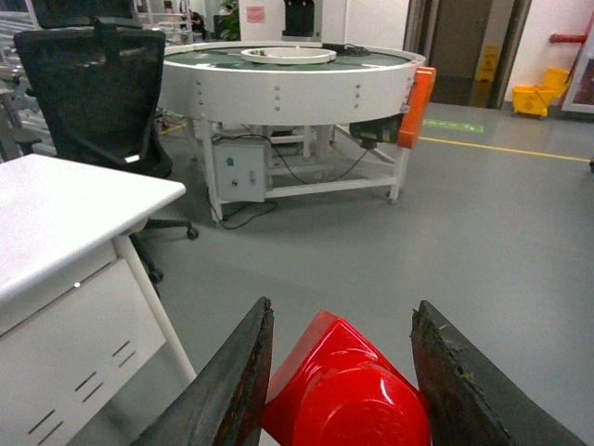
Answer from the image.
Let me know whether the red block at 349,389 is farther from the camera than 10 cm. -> no
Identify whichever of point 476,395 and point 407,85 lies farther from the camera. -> point 407,85
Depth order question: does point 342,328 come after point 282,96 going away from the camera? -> no
